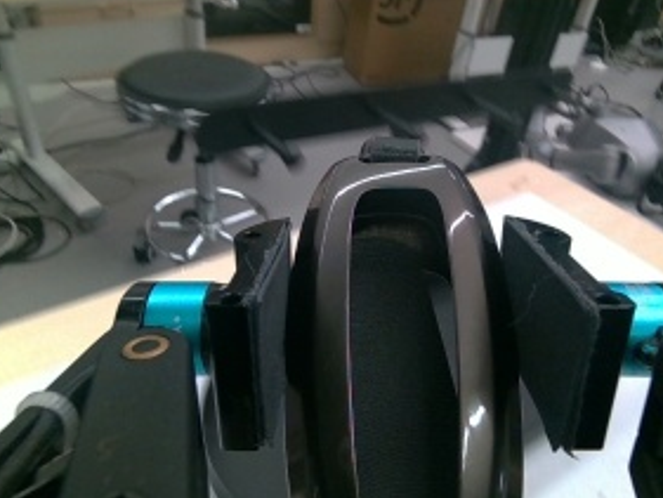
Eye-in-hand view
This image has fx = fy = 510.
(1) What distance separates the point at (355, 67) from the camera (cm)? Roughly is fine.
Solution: 265 centimetres.
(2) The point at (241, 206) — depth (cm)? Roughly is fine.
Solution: 152 centimetres.
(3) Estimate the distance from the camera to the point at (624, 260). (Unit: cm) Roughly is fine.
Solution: 50 centimetres.
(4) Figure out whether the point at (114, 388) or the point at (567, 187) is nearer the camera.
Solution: The point at (114, 388).
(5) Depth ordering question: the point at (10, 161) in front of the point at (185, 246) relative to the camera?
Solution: No.
